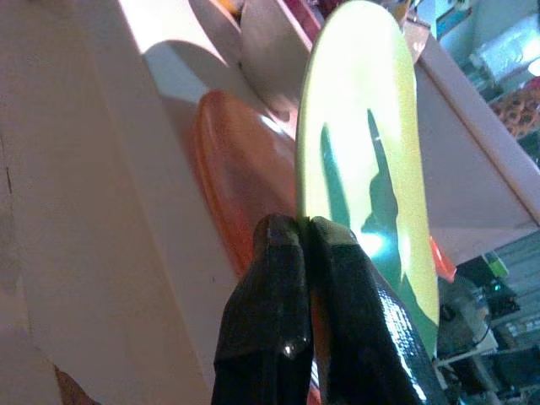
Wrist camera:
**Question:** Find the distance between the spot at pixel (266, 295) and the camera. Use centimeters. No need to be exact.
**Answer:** 6 centimeters.

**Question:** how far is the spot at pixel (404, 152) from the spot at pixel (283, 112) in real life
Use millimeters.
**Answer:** About 146 millimeters, straight-line.

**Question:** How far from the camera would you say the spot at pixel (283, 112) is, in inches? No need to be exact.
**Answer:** Its depth is about 13 inches.

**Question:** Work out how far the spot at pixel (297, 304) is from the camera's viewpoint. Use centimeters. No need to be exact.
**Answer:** Looks like 6 centimeters.

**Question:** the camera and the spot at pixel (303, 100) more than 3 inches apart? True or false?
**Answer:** True.

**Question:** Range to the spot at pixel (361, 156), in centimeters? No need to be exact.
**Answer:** The depth is 18 centimeters.

